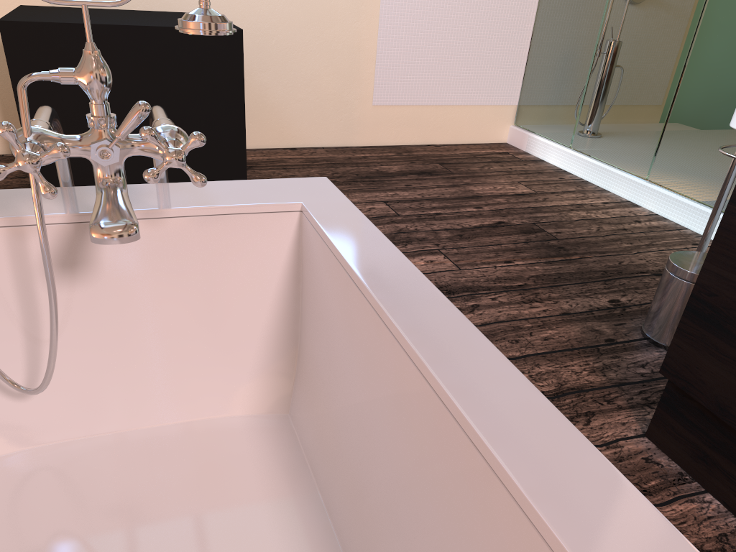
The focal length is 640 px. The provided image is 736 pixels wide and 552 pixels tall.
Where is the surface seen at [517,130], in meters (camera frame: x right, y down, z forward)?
(1.03, -1.19, 4.42)

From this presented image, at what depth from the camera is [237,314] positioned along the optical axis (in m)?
1.12

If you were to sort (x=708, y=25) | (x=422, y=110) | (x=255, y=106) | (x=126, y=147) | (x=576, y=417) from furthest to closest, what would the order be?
(x=422, y=110) → (x=255, y=106) → (x=708, y=25) → (x=576, y=417) → (x=126, y=147)

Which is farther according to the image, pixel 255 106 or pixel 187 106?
pixel 255 106

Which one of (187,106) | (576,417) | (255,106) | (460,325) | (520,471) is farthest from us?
(255,106)

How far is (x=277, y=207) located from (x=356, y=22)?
10.2 feet

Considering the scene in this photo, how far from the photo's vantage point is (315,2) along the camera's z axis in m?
3.67

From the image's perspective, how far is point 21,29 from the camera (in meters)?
2.33

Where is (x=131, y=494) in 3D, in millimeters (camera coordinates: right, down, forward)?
(-361, 296, 975)

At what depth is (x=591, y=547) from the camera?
1.53 feet

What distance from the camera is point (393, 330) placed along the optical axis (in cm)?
74

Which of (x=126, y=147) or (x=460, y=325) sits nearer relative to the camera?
(x=460, y=325)

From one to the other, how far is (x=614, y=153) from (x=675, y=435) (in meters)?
2.43

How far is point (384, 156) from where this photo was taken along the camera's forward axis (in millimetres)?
3994

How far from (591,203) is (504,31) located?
1461mm

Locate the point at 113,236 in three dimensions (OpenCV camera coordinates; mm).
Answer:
(-286, -73, 717)

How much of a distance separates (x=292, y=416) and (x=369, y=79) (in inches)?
129

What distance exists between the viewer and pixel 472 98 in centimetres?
429

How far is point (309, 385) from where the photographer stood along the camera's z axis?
43.5 inches

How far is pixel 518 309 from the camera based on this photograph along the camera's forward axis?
2.24 meters

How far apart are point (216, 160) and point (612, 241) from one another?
5.96ft

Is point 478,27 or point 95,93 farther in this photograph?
point 478,27

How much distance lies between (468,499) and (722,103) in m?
2.97
